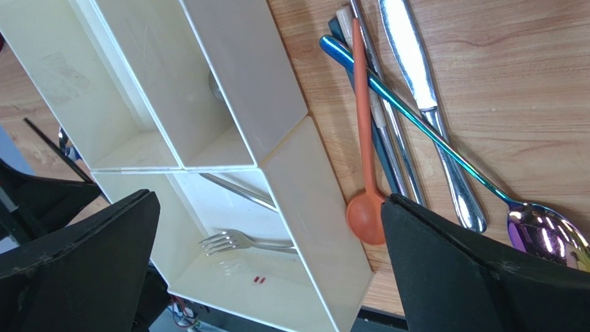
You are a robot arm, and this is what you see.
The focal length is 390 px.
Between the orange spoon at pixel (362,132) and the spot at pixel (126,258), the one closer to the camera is the spot at pixel (126,258).
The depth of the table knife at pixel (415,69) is 22.9 cm.
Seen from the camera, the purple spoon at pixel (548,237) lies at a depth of 23.5 cm.
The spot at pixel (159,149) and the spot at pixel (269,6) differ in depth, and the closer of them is the spot at pixel (269,6).
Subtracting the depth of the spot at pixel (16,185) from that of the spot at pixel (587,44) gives -18.6 cm.
